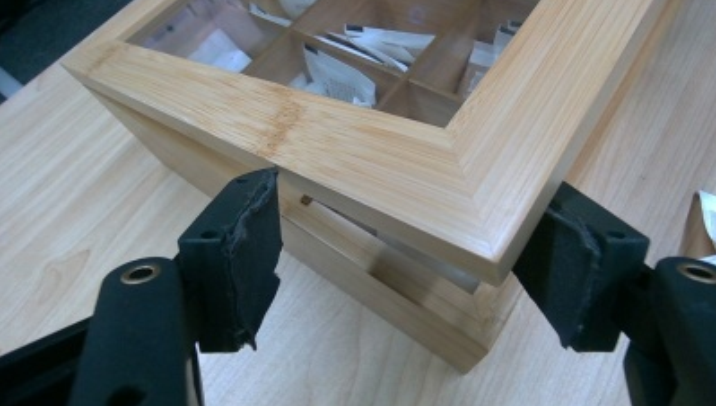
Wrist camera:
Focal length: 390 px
1. Which has the larger distance to the camera, the point at x=650, y=141 or the point at x=26, y=99?
a. the point at x=26, y=99 b. the point at x=650, y=141
a. the point at x=26, y=99
2. How much further away from here is the point at x=78, y=87 than the point at x=103, y=254?
a. 0.038 meters b. 0.180 meters c. 0.082 meters
c. 0.082 meters
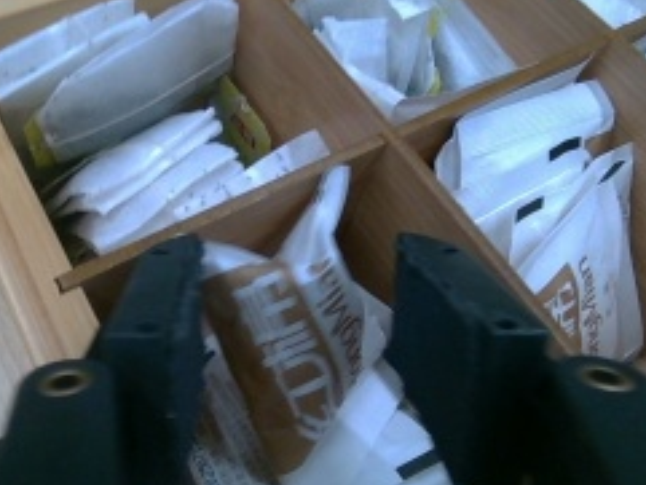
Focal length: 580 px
3. Which has the larger distance to the camera, the point at x=320, y=183 or the point at x=580, y=223?
a. the point at x=580, y=223 b. the point at x=320, y=183
a. the point at x=580, y=223
4. How much further away from here is the point at x=521, y=239 than the point at x=518, y=341?
a. 0.038 meters b. 0.105 meters c. 0.063 meters d. 0.175 meters
c. 0.063 meters
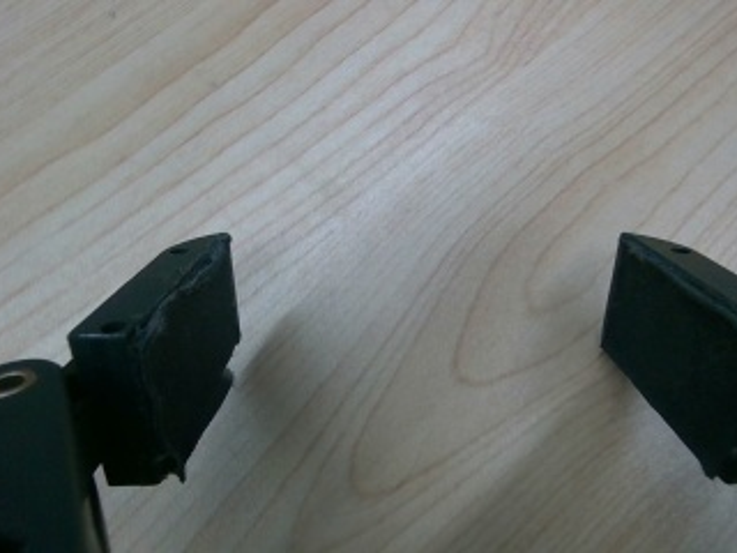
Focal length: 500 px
5. How much further away from here is the point at x=689, y=102 than the point at x=701, y=395?
a. 0.092 meters b. 0.052 meters
b. 0.052 meters
